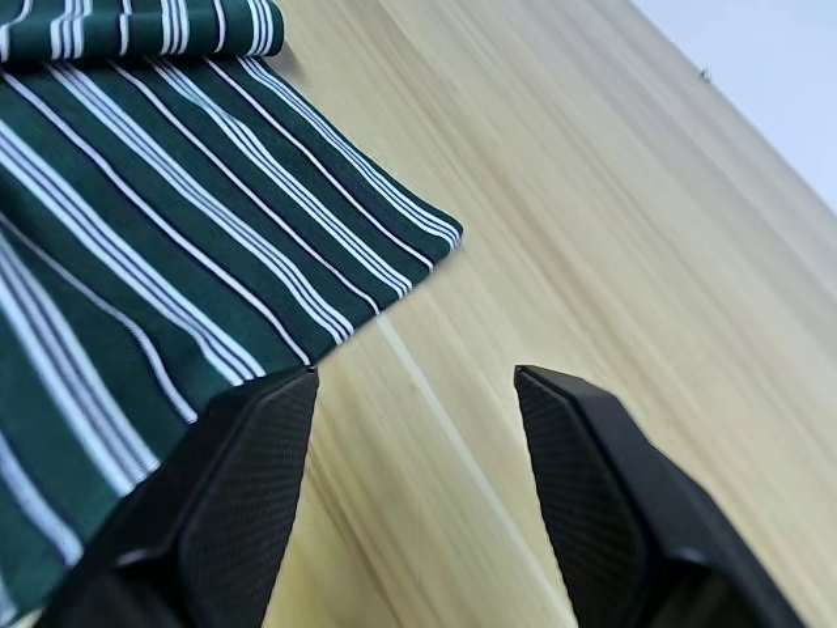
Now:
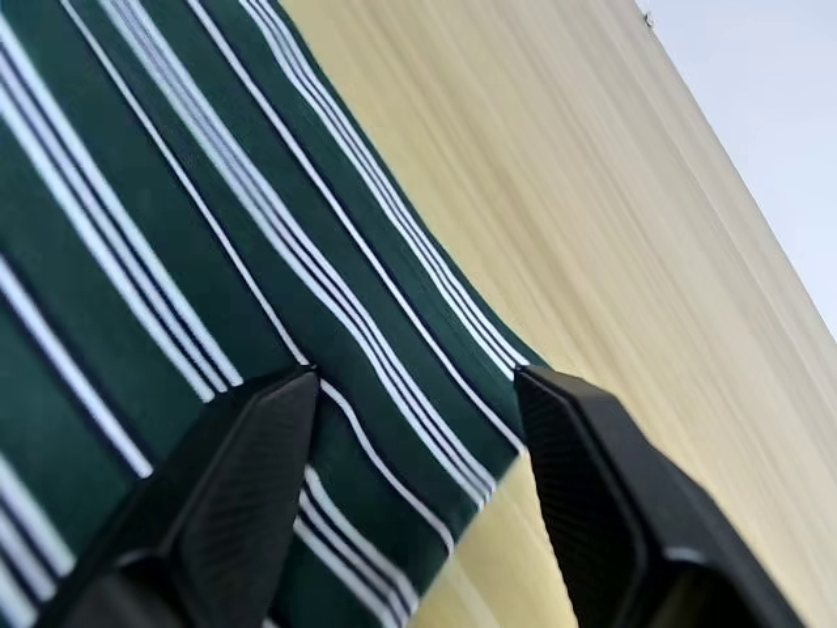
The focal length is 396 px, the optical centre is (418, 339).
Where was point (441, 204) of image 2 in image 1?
[446, 203]
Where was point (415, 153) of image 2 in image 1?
[430, 174]
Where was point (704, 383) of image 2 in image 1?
[708, 352]
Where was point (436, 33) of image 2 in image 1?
[456, 104]
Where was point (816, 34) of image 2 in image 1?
out of view
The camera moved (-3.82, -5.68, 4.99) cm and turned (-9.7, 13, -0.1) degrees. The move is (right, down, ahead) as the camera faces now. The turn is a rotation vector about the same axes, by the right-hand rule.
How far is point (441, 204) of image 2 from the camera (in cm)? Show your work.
Match in image 1: (446, 203)
Lens distortion: small
Corrected for the turn = (446, 203) rotated by (9.7, -13, 0.1) degrees = (354, 120)
Disparity in x = 354 - 441 = -87 px
Pixels from centre = 354 - 418 = -64 px
Depth = (focal length * move right - pixels from centre * move ahead) / disparity = (396 * (-3.82) - (-64) * 4.99) / (-87) = (-1512.72 - (-319.36)) / (-87) = -1193.36 / (-87) = 13.7 cm
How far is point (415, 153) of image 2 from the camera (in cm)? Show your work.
Match in image 1: (430, 174)
Lens distortion: small
Corrected for the turn = (430, 174) rotated by (9.7, -13, 0.1) degrees = (336, 84)
Disparity in x = 336 - 415 = -79 px
Pixels from centre = 336 - 418 = -82 px
Depth = (focal length * move right - pixels from centre * move ahead) / disparity = (396 * (-3.82) - (-82) * 4.99) / (-79) = (-1512.72 - (-409.18)) / (-79) = -1103.54 / (-79) = 14.0 cm
